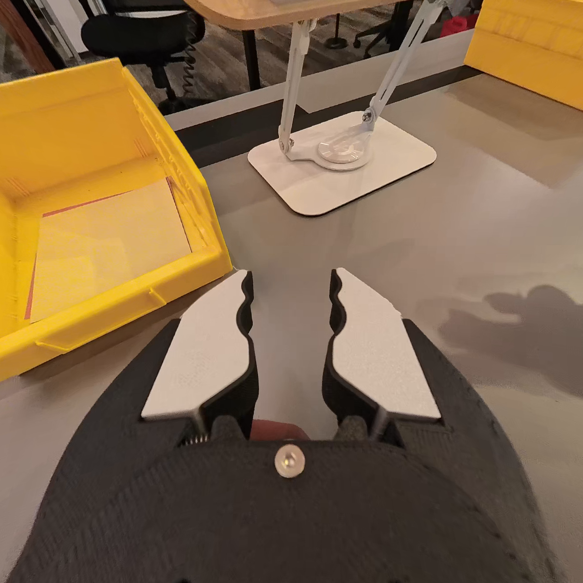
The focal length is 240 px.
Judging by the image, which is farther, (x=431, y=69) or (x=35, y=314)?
(x=431, y=69)

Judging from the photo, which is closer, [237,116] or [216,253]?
[216,253]

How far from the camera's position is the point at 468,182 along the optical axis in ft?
1.007

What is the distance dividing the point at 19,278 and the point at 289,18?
0.339 meters

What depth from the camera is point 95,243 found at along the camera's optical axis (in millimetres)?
272

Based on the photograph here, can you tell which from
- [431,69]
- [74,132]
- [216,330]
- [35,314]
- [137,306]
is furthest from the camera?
[431,69]

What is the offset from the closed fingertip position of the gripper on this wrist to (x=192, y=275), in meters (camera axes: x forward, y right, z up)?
(0.054, -0.080, 0.002)

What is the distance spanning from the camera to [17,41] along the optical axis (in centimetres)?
152.3

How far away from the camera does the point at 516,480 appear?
1.95 inches

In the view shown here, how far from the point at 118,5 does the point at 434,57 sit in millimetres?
1804

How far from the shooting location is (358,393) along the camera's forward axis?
6.6 centimetres

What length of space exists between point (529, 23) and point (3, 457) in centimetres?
81.3

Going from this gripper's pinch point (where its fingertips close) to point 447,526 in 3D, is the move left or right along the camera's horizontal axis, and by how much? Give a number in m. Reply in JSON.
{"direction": "right", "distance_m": 0.026}

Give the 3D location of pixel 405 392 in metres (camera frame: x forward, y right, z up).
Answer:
(0.066, 0.031, -0.027)

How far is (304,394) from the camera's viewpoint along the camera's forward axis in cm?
18.7

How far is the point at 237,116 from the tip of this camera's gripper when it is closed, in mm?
403

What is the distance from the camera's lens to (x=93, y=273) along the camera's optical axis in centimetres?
25.0

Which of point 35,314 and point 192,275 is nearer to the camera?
point 192,275

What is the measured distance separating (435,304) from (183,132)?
1.445 ft

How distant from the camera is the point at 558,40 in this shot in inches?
14.36

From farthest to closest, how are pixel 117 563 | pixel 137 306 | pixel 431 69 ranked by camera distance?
1. pixel 431 69
2. pixel 137 306
3. pixel 117 563

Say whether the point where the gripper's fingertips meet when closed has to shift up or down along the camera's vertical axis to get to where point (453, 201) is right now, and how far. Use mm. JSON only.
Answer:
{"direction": "up", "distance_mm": 96}

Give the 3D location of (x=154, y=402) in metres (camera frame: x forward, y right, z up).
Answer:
(0.064, -0.036, -0.029)

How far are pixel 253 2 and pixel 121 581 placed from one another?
0.265m

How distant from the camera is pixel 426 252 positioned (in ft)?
0.828

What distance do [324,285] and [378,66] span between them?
1.782ft

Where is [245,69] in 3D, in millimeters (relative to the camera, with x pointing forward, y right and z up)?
(2302, -433, 2087)
